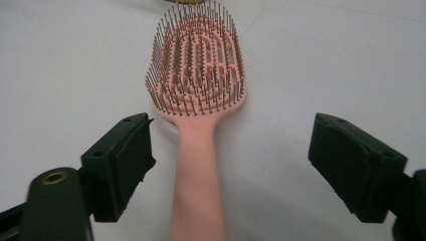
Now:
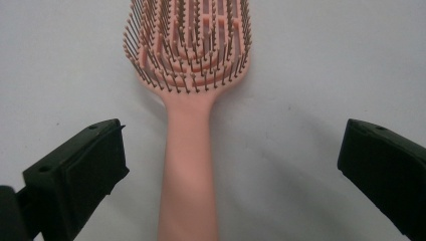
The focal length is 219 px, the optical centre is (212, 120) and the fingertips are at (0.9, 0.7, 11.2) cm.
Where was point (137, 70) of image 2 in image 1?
[154, 102]
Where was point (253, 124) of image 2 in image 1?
[253, 142]
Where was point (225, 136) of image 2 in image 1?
[229, 154]
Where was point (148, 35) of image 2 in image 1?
[164, 77]
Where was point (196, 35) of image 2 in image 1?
[201, 77]
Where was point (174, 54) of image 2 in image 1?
[184, 91]
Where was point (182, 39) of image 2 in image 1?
[190, 80]
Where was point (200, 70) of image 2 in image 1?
[205, 100]
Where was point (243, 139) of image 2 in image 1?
[245, 155]
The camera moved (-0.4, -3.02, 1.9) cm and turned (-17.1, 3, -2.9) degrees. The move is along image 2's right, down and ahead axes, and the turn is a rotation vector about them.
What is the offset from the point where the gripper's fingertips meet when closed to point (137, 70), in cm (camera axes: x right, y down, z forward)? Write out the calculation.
Same point in image 1: (154, 102)
Lens distortion: small
With the camera's turn undone = (154, 102) rotated by (17.1, -3, 2.9) degrees = (139, 28)
Parallax in y = 28 - 70 = -42 px
Pixels from centre = 28 - 120 = -92 px
Depth = (focal length · move down - pixels from centre · move ahead) / parallax = (219 · (-3.02) - (-92) · 1.9) / (-42) = (-661.38 - (-174.8)) / (-42) = -486.58 / (-42) = 11.6 cm
Right of the camera = (x - centre x) · depth / focal length = (137 - 212) · 11.6 / 219 = -4.0 cm
Down from the camera = (y - centre y) · depth / focal length = (70 - 120) · 11.6 / 219 = -2.6 cm
From the fingertips = (right, down, depth) - fingertips = (-4.0, -2.6, 11.6) - (0.9, 0.7, 11.2) = (-4.9, -3.3, 0.4) cm
Is that point where the fingertips would close? no
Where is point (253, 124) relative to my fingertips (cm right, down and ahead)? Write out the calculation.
Same point in image 1: (253, 142)
Lens distortion: small
With the camera's turn undone = (253, 142) rotated by (17.1, -3, 2.9) degrees = (242, 78)
Parallax in y = 78 - 124 = -46 px
Pixels from centre = 78 - 120 = -42 px
Depth = (focal length · move down - pixels from centre · move ahead) / parallax = (219 · (-3.02) - (-42) · 1.9) / (-46) = (-661.38 - (-79.8)) / (-46) = -581.58 / (-46) = 12.6 cm
Right of the camera = (x - centre x) · depth / focal length = (253 - 212) · 12.6 / 219 = 2.4 cm
Down from the camera = (y - centre y) · depth / focal length = (124 - 120) · 12.6 / 219 = 0.2 cm
From the fingertips = (right, down, depth) - fingertips = (2.4, 0.2, 12.6) - (0.9, 0.7, 11.2) = (1.5, -0.5, 1.4) cm
Is that point where the fingertips would close? maybe
